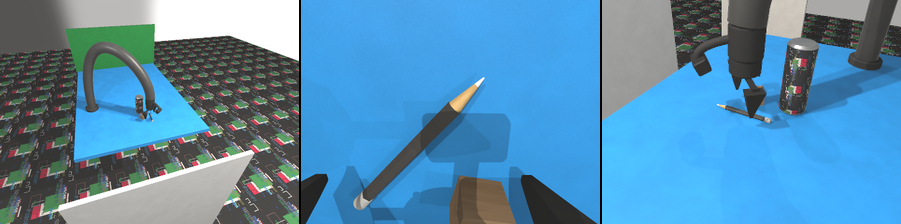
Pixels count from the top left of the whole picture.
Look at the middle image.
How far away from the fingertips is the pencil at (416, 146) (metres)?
0.016m
